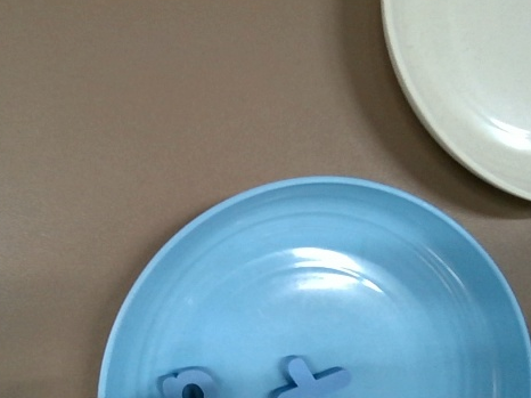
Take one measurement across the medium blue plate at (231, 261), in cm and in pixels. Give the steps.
Real span ≈ 19.3 cm
Edges: (101, 367), (530, 341)
Apparent span = √((530 − 101)² + (367 − 341)²) = 430 px
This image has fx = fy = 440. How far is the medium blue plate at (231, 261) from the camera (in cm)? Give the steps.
Depth = focal length × real span ÷ apparent span = 440 × 19.3 ÷ 430 = 19.7 cm
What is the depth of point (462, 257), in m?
0.205
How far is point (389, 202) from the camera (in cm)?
19.8
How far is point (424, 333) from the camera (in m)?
0.218
